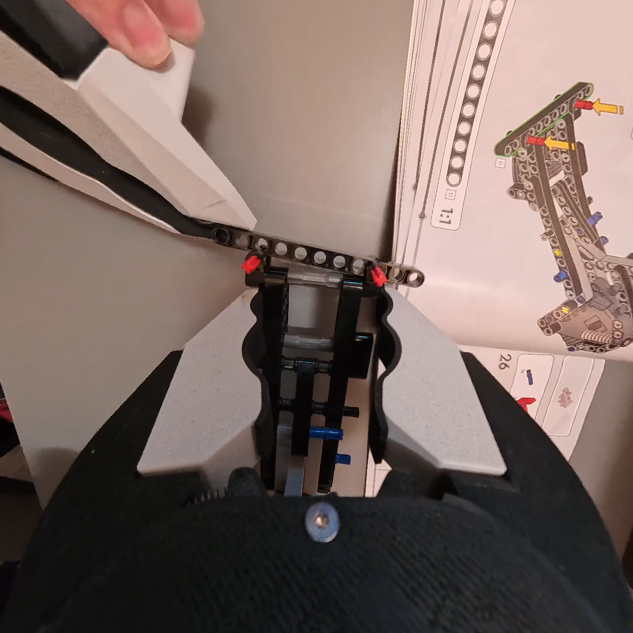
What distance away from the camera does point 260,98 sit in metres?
0.146

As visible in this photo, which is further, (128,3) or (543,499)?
(128,3)

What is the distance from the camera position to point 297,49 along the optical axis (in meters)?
0.140

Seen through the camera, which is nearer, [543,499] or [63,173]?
[543,499]

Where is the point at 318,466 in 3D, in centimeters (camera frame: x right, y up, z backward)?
(0.1, -9.3, -19.0)

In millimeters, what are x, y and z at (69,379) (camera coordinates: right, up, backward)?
(-159, -41, -198)

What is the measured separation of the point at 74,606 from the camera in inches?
1.67

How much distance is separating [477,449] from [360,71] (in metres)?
0.164

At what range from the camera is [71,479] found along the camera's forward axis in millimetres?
60

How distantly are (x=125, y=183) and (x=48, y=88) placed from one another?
38mm

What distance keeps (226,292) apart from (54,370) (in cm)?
12.7

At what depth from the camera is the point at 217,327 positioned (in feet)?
0.336

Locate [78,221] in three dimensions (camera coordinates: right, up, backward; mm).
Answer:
(-132, 53, -169)

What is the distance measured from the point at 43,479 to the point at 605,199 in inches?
15.18

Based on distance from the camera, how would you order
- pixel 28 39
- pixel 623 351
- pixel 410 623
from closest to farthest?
pixel 410 623 → pixel 28 39 → pixel 623 351

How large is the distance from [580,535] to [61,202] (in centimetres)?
23.8

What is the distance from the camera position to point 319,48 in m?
0.139

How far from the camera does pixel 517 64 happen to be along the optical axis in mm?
135

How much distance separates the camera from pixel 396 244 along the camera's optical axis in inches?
5.81

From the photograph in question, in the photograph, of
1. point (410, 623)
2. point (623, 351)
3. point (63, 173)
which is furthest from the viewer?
point (623, 351)

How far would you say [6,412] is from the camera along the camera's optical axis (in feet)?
0.980

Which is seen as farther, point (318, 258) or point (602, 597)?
point (318, 258)

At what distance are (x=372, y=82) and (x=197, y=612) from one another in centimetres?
18.6
